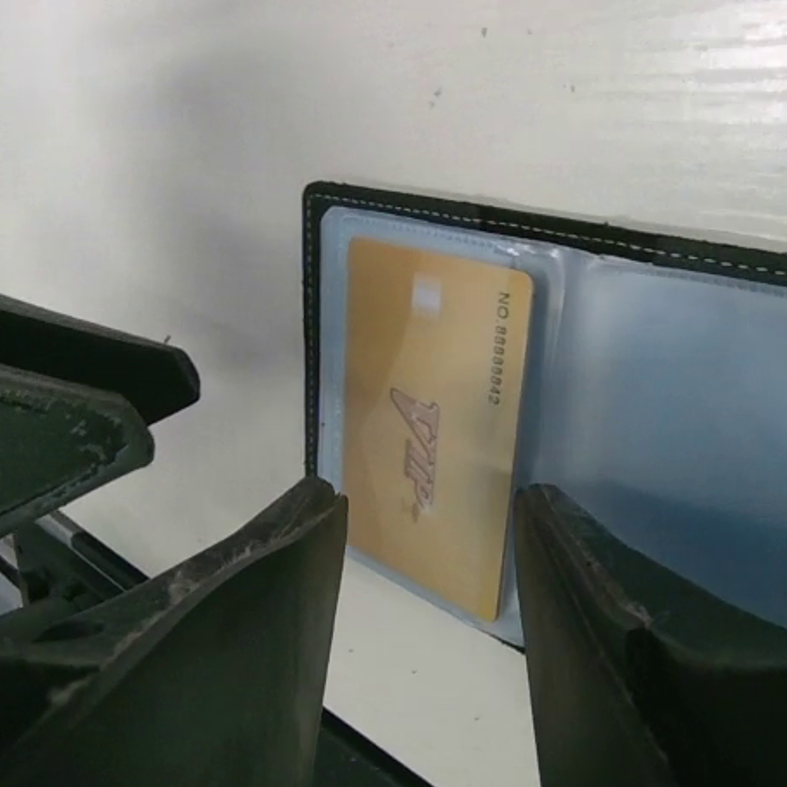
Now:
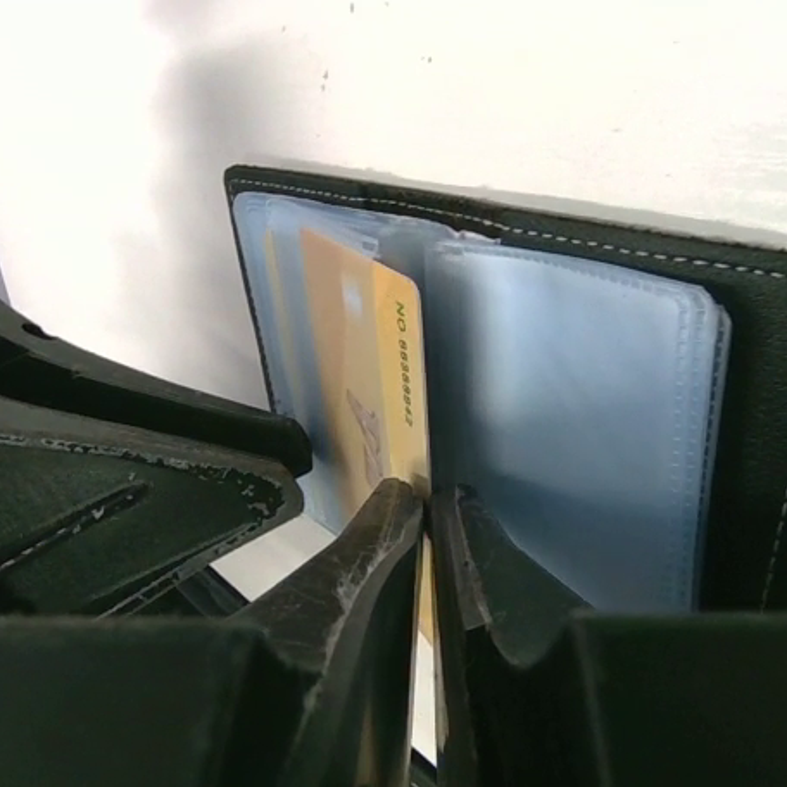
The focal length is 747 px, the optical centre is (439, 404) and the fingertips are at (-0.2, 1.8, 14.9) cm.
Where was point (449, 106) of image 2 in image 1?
[590, 136]
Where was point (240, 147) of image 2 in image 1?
[320, 162]
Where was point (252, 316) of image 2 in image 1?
[308, 323]
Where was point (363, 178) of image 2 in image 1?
[477, 201]
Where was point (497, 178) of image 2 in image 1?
[638, 208]
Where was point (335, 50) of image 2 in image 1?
[454, 70]
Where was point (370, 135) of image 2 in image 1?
[485, 157]
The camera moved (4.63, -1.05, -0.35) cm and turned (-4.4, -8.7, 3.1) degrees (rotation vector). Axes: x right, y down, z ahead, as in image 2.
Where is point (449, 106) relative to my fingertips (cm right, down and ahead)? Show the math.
In image 1: (590, 136)
Lens distortion: small
Without the rotation = (590, 136) rotated by (4.4, 8.7, -3.1) degrees = (702, 44)
Shift in x = 702 − 449 = 253 px
Pixels from centre = 702 − 439 = 263 px
Depth = (focal length × move right − pixels from centre × move ahead) / shift = (747 × 4.63 − 263 × (-0.35)) / 253 = (3458.61 − (-92.05)) / 253 = 3550.66 / 253 = 14.0 cm
Right of the camera = (x − centre x) × depth / focal length = (449 − 439) × 14.0 / 747 = 0.2 cm
Down from the camera = (y − centre y) × depth / focal length = (106 − 404) × 14.0 / 747 = -5.6 cm
From the fingertips = (right, down, depth) − fingertips = (0.2, -5.6, 14.0) − (-0.2, 1.8, 14.9) = (0.4, -7.4, -0.9) cm
Between the fingers? no
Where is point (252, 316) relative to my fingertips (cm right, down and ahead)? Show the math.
In image 1: (308, 323)
Lens distortion: small
Without the rotation = (308, 323) rotated by (4.4, 8.7, -3.1) degrees = (416, 270)
Shift in x = 416 − 252 = 164 px
Pixels from centre = 416 − 439 = -23 px
Depth = (focal length × move right − pixels from centre × move ahead) / shift = (747 × 4.63 − (-23) × (-0.35)) / 164 = (3458.61 − 8.05) / 164 = 3450.56 / 164 = 21.0 cm
Right of the camera = (x − centre x) × depth / focal length = (252 − 439) × 21.0 / 747 = -5.3 cm
Down from the camera = (y − centre y) × depth / focal length = (316 − 404) × 21.0 / 747 = -2.5 cm
From the fingertips = (right, down, depth) − fingertips = (-5.3, -2.5, 21.0) − (-0.2, 1.8, 14.9) = (-5.1, -4.3, 6.1) cm
Between the fingers? no
